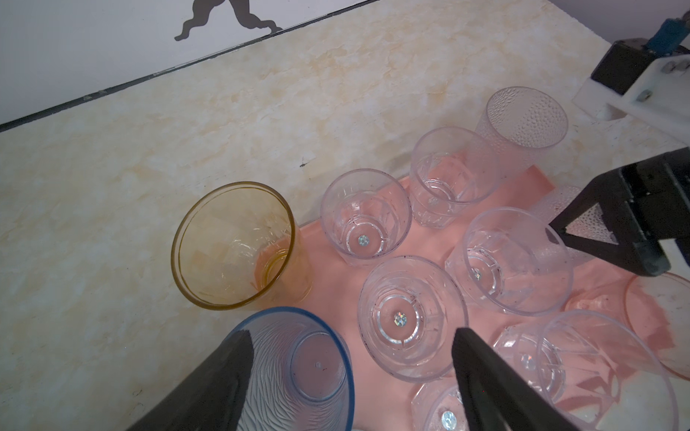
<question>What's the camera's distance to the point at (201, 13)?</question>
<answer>0.442 m</answer>
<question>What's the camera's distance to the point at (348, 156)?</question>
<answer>0.359 m</answer>
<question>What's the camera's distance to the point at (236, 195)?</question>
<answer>0.192 m</answer>
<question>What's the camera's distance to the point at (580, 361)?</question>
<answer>0.240 m</answer>
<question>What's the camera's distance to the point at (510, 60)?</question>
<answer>0.410 m</answer>
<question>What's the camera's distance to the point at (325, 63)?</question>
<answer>0.437 m</answer>
